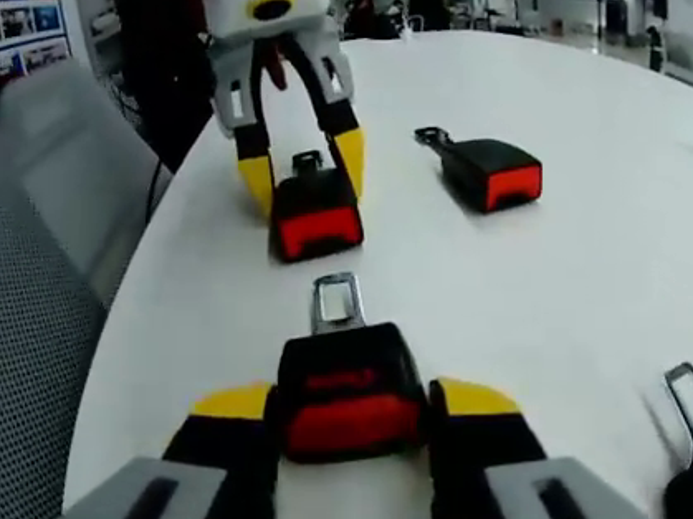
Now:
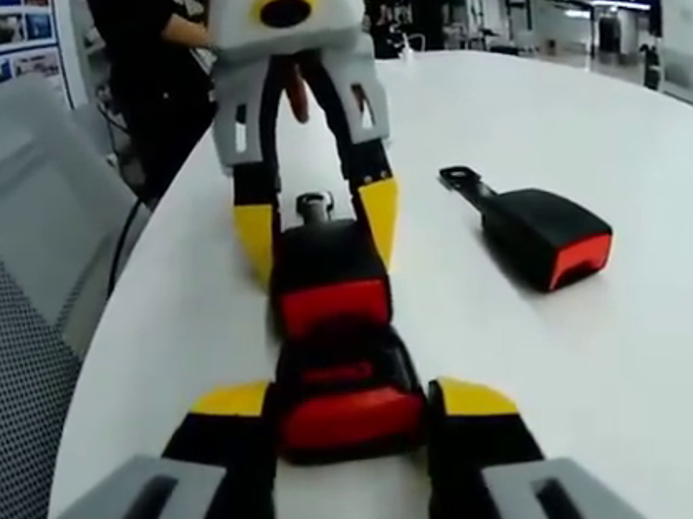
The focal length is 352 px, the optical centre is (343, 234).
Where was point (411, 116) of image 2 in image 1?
[400, 89]
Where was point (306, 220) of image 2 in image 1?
[300, 172]
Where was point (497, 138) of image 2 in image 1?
[473, 105]
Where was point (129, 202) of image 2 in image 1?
[154, 161]
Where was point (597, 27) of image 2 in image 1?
[604, 8]
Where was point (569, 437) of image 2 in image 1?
[493, 309]
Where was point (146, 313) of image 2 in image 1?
[173, 239]
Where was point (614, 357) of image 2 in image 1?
[540, 259]
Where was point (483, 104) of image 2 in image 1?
[469, 79]
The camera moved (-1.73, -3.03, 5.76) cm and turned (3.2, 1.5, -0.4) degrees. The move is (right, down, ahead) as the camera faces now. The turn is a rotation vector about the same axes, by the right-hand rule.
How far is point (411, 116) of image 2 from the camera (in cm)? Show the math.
Match in image 1: (400, 89)
Lens distortion: too large to triangulate
Estimated depth ≈ 45.8 cm
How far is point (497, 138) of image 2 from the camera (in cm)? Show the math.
Match in image 1: (473, 105)
Lens distortion: too large to triangulate
Estimated depth ≈ 35.5 cm
